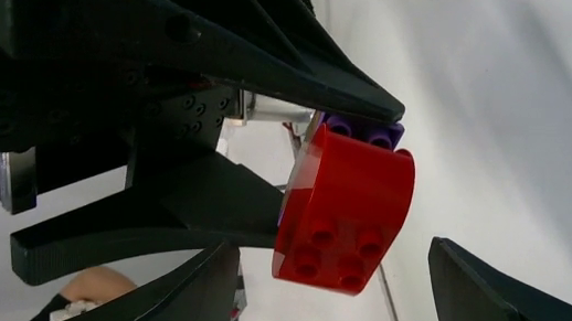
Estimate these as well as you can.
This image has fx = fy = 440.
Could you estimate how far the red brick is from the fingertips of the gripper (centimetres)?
1.8 cm
